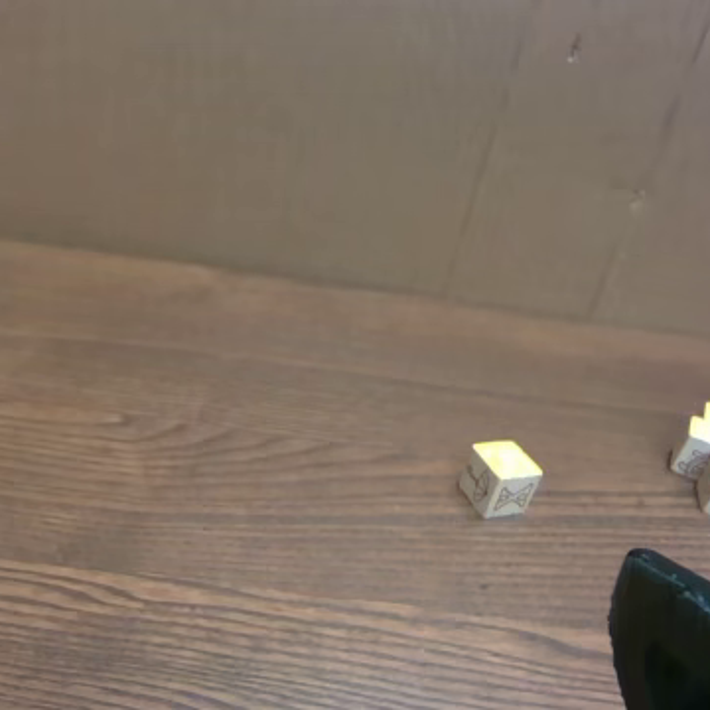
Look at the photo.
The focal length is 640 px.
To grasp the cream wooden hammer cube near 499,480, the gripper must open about 4.3 centimeters.
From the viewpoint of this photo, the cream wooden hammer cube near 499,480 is 34.9 centimeters away.
